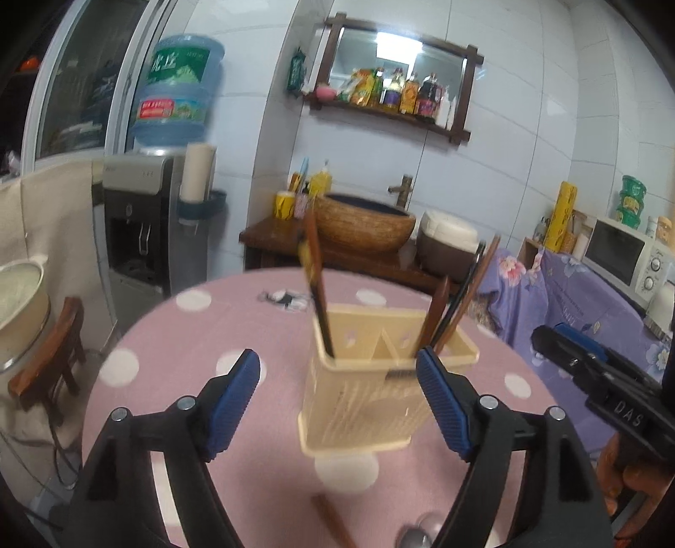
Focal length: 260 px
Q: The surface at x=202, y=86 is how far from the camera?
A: 21.3 in.
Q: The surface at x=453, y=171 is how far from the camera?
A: 41.8 in.
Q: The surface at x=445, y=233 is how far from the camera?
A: 28.6 in.
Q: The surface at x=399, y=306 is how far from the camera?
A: 23.1 in.
